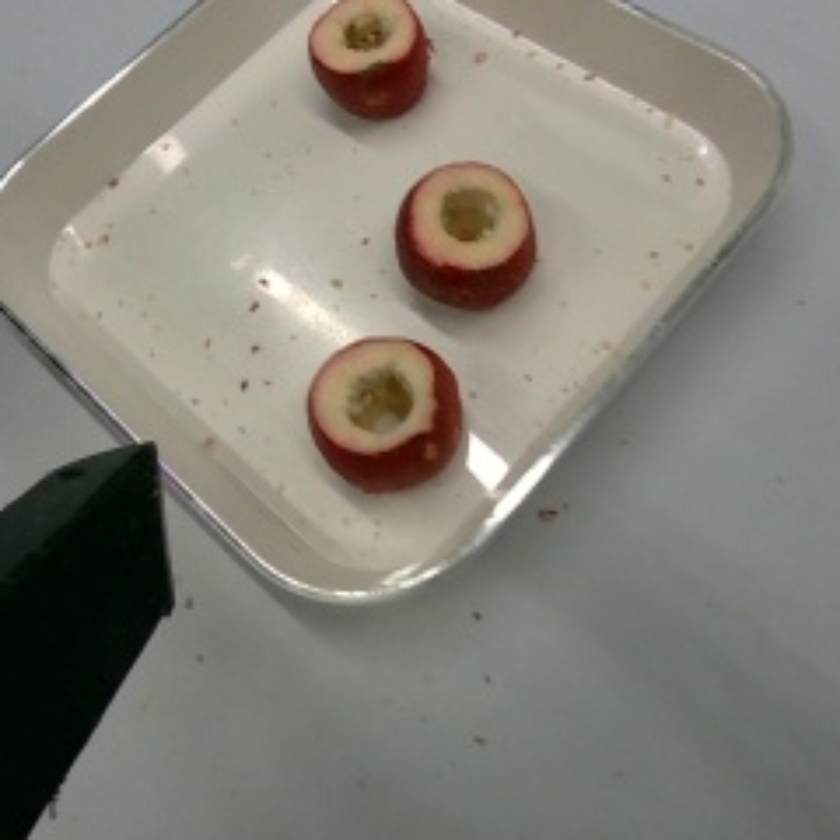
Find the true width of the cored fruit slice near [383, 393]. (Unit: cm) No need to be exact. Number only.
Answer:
3
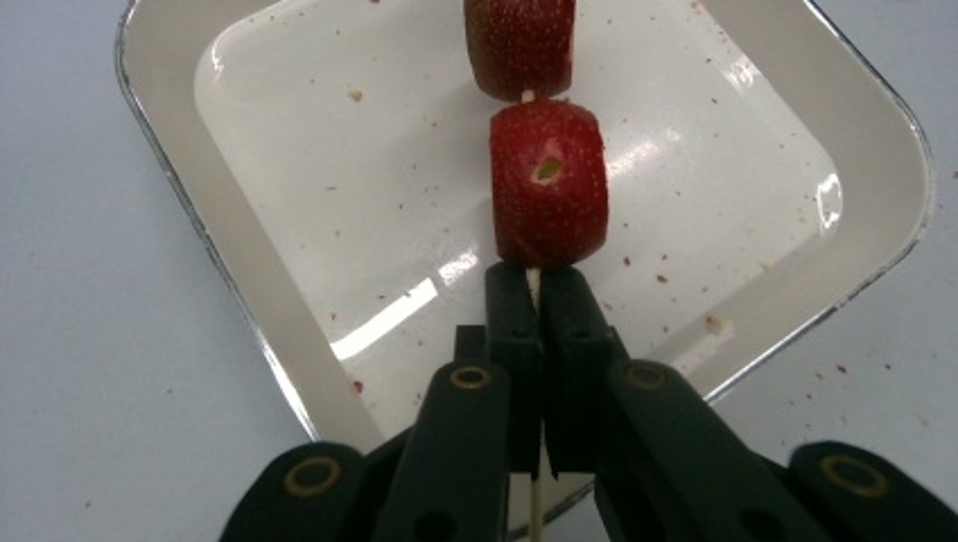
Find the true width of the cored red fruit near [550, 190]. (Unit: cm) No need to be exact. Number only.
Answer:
2
